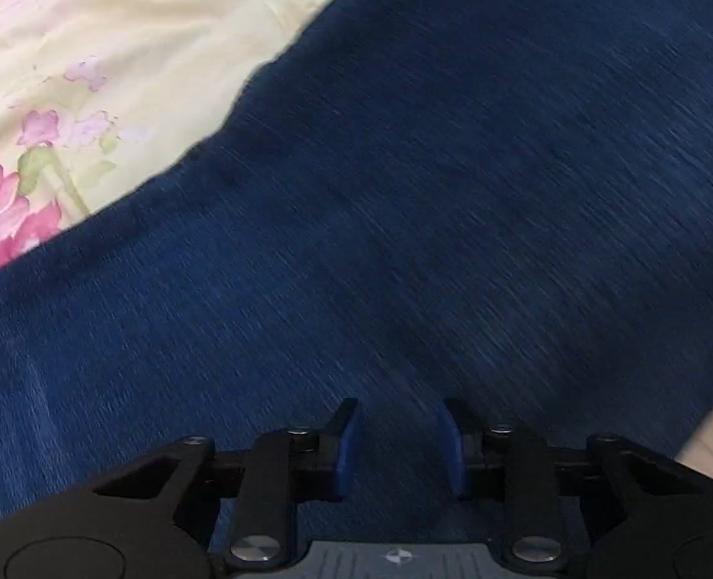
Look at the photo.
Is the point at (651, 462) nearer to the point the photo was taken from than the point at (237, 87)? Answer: yep
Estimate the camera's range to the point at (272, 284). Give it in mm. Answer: 174 millimeters
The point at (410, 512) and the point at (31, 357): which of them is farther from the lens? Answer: the point at (31, 357)
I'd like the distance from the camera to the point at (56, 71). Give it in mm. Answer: 257 millimeters
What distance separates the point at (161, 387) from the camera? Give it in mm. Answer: 162 millimeters
